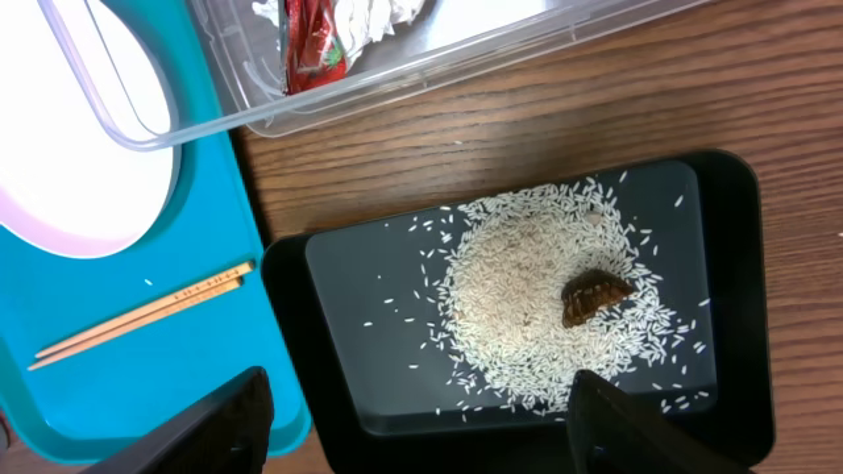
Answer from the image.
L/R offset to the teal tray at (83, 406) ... 30.9 cm to the left
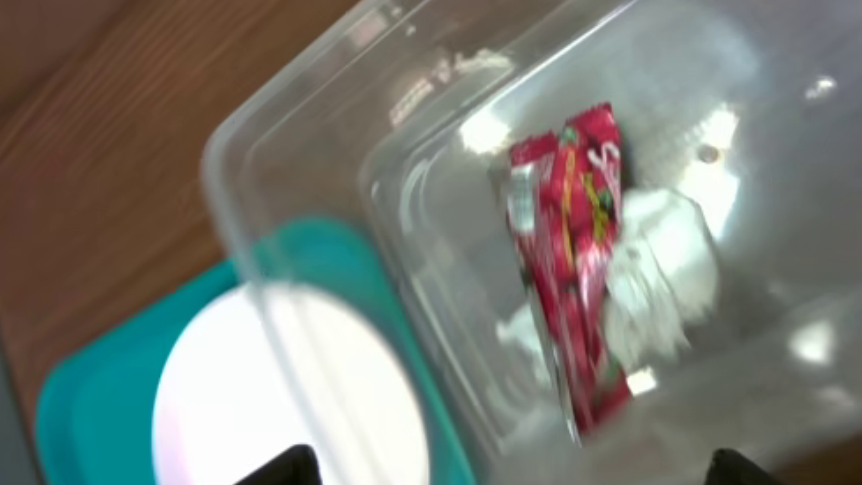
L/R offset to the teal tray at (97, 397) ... 29.0 cm to the left
